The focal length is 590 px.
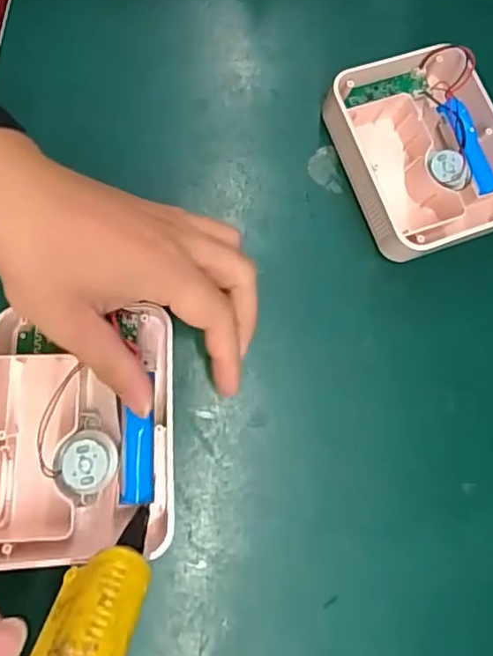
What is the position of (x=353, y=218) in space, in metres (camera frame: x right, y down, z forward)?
(0.071, -0.078, 0.400)

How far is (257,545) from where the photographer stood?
0.38 m

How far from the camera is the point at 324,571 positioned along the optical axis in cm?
38.4

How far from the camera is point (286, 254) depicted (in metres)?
0.39

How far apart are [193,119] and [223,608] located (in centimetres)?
29.5

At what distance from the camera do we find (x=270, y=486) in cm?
38.5

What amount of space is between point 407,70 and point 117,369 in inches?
10.66

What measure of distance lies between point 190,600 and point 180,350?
0.13 meters

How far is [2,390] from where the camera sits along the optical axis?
0.33 meters

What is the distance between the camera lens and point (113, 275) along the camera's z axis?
294 mm

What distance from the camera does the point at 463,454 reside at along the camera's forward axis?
399 mm

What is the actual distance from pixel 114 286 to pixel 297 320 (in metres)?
0.14

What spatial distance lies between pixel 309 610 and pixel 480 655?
9.6 cm

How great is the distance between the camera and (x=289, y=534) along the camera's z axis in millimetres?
384

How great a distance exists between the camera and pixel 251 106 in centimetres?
39.9

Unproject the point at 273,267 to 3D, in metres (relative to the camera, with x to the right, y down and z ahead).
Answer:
(0.017, -0.044, 0.389)

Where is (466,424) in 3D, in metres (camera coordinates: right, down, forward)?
(0.135, 0.051, 0.401)

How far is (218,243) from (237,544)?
0.17 meters
